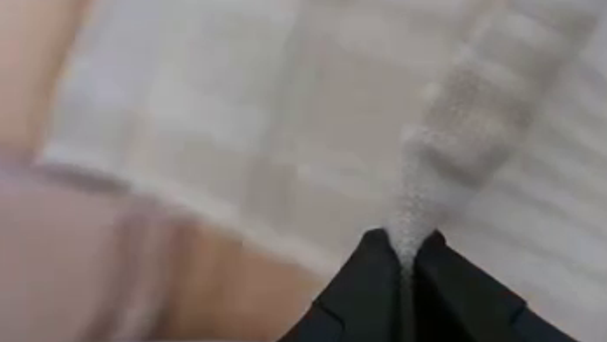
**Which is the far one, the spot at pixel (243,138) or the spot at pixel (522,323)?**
The spot at pixel (243,138).

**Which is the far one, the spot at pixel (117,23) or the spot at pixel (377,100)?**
The spot at pixel (117,23).

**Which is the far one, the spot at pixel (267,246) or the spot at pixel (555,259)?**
The spot at pixel (267,246).

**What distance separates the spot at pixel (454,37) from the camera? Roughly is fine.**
It's 0.21 metres away.

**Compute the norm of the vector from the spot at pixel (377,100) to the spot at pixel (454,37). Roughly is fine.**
I get 0.04 metres.

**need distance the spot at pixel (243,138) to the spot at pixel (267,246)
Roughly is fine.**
Straight line: 0.05 metres.

